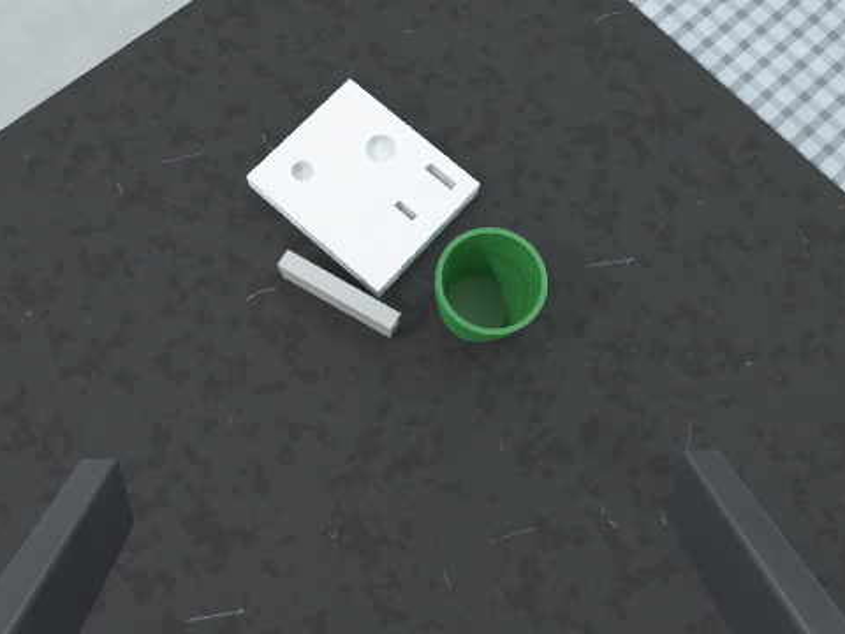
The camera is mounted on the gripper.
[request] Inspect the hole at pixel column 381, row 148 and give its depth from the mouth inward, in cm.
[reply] 0.6
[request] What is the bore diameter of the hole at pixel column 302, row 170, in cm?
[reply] 1.2
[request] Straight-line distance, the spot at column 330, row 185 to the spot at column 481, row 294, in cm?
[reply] 9.6
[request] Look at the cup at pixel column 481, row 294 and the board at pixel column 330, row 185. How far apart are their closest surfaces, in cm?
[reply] 1.9
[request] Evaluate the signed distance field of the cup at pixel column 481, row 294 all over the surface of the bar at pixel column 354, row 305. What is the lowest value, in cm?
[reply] 1.8
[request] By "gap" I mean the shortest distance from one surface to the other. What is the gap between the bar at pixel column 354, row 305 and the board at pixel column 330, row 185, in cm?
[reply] 0.6
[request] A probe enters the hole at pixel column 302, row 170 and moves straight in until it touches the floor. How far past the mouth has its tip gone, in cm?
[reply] 0.7
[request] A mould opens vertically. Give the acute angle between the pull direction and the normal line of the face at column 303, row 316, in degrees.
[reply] 0
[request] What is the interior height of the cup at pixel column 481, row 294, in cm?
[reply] 4.3
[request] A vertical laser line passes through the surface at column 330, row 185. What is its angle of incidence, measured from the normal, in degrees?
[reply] 0
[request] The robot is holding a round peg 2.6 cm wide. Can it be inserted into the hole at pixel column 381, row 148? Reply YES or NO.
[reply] NO
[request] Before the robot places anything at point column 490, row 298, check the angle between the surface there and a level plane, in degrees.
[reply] 0
